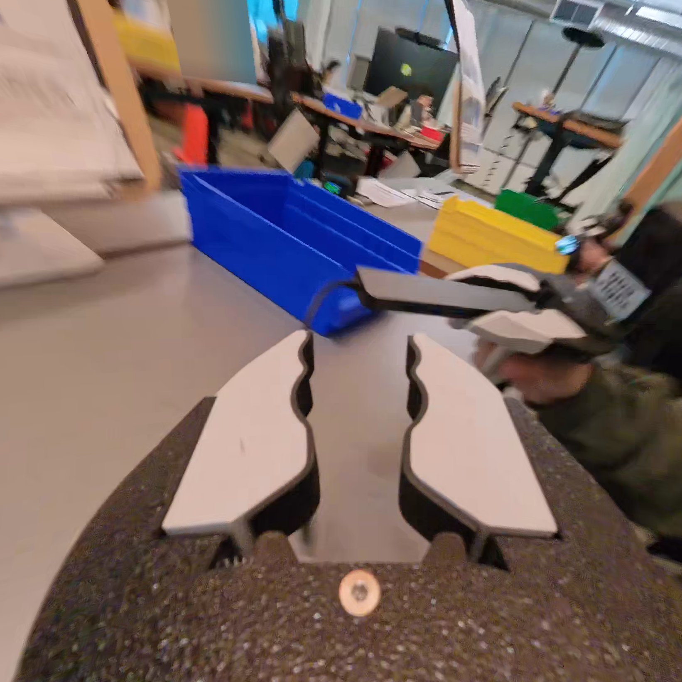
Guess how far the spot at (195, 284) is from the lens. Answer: Approximately 447 millimetres.
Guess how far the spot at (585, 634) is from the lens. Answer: Approximately 40 millimetres.
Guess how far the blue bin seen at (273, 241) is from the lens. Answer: Approximately 405 millimetres.
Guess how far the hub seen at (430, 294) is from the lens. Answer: Approximately 202 millimetres.
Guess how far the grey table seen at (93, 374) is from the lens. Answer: Approximately 297 millimetres.
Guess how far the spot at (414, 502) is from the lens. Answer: Approximately 69 millimetres.
